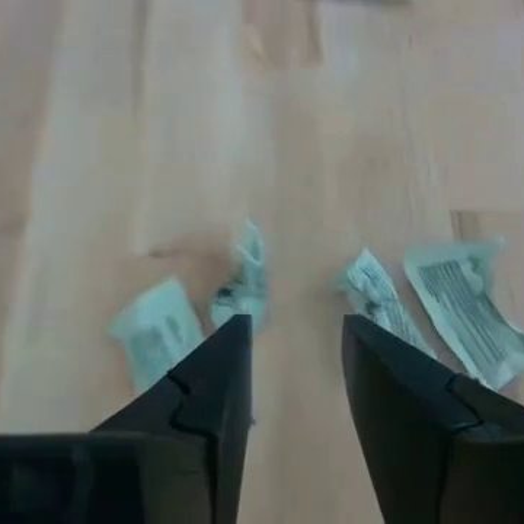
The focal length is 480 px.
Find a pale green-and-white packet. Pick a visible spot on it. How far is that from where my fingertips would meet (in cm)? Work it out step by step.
Where the fingertips would meet: pixel (309, 341), depth ≈ 10.9 cm
Pale green-and-white packet: pixel (499, 351), depth ≈ 16.2 cm
Ahead = object depth - fingertip depth = 16.2 - 10.9 = 5.3 cm
Right of the fingertips ≈ 7.0 cm
Down from the fingertips ≈ 1.3 cm
Straight-line distance = √(ahead² + right² + down²) = √(5.3² + 7.0² + 1.3²) = 8.9 cm
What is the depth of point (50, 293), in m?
0.19
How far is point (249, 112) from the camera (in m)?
0.21
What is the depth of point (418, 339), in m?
0.16
